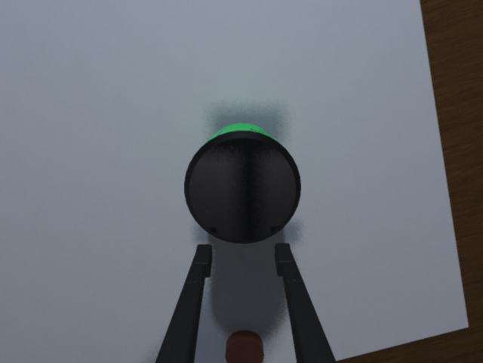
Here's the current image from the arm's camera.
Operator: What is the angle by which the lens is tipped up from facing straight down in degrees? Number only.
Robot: 14
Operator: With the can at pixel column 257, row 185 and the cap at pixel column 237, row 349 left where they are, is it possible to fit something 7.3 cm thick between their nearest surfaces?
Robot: yes
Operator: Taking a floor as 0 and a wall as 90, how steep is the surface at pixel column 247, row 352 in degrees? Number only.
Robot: 0
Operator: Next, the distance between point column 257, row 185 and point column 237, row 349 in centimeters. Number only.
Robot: 23.4
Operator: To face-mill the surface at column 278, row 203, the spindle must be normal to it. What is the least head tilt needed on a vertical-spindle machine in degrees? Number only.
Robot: 0
